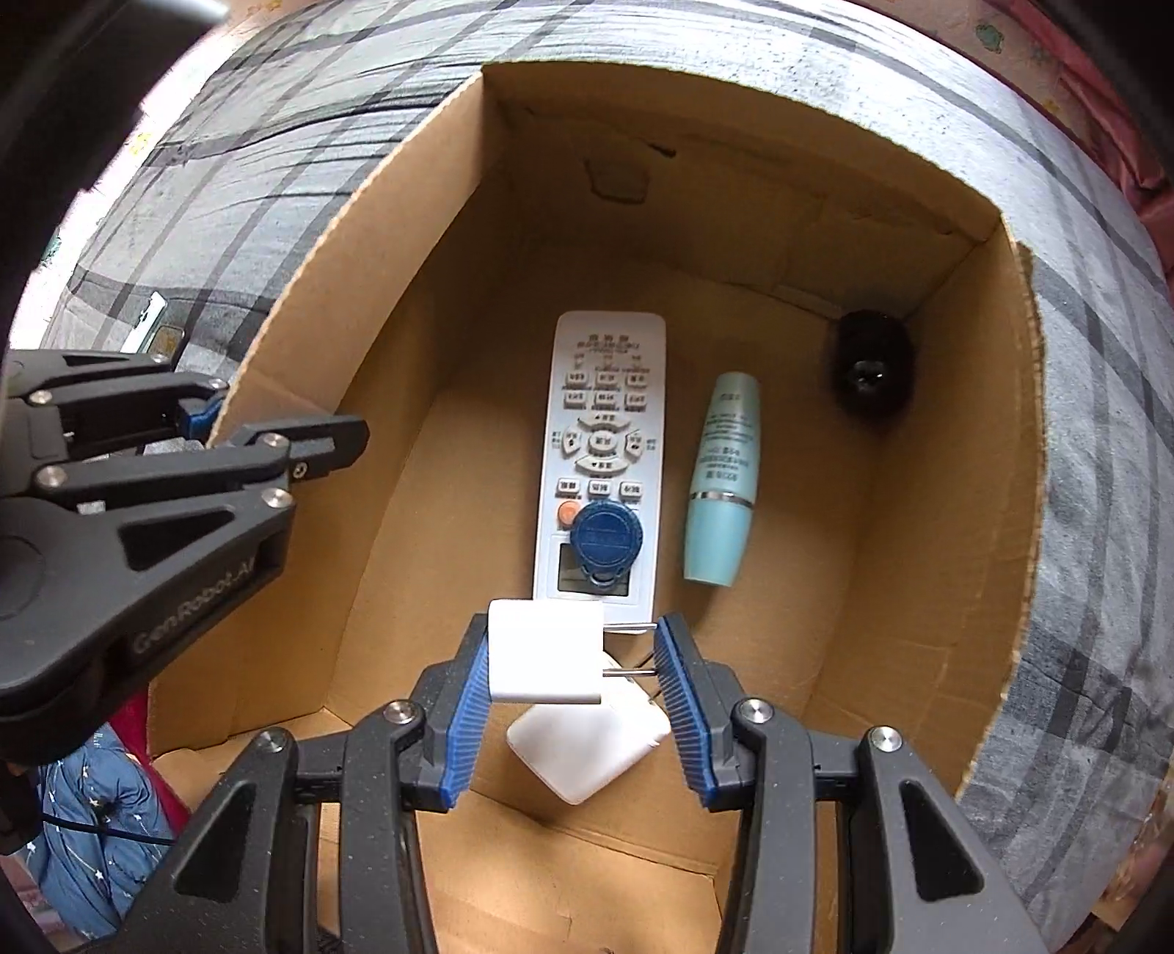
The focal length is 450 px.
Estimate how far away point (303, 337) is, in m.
0.11
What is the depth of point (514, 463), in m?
0.20
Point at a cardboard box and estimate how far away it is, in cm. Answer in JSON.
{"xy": [739, 213], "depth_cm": 15.9}
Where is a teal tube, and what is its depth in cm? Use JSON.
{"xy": [723, 492], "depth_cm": 16.2}
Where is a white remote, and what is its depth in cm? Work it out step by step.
Pixel: (605, 402)
Endpoints: (543, 462), (661, 470)
Size in the image = √((661 − 543)² + (470 − 462)²) = 118 px
Actual size ≈ 4.6 cm
Distance from the camera = focal length × actual size ÷ size in the image = 450 × 4.6 ÷ 118 = 17.5 cm
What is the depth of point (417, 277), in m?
0.15
